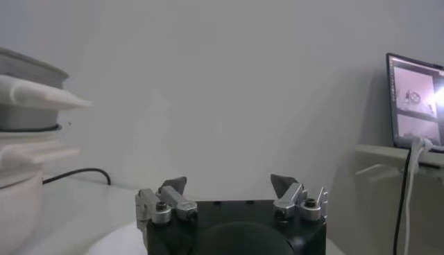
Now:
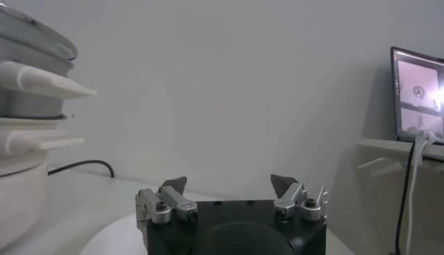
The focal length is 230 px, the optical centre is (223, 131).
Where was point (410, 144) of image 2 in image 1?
[406, 151]
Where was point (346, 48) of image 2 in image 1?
[342, 54]
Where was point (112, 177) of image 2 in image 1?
[109, 184]
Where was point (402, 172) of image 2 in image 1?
[399, 178]
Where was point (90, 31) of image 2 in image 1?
[87, 39]
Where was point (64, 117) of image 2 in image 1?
[60, 127]
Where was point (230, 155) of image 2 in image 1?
[228, 162]
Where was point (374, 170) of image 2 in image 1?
[372, 176]
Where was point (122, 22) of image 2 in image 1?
[119, 30]
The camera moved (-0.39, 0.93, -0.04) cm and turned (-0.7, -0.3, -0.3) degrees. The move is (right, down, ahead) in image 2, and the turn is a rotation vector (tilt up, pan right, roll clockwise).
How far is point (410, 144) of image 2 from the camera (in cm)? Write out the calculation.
Same point in image 1: (406, 151)
Lens distortion: small
With the camera's turn undone = (406, 151) rotated by (0.7, 0.3, 0.3) degrees = (408, 149)
Shift in y = 149 - 144 = 5 px, too small to triangulate
Depth by eye ≈ 43.7 cm
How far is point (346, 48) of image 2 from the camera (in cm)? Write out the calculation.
Same point in image 1: (342, 54)
Lens distortion: small
With the camera's turn undone = (342, 54) rotated by (0.7, 0.3, 0.3) degrees = (344, 51)
Shift in y = 51 - 48 = 3 px, too small to triangulate
Depth by eye ≈ 59.7 cm
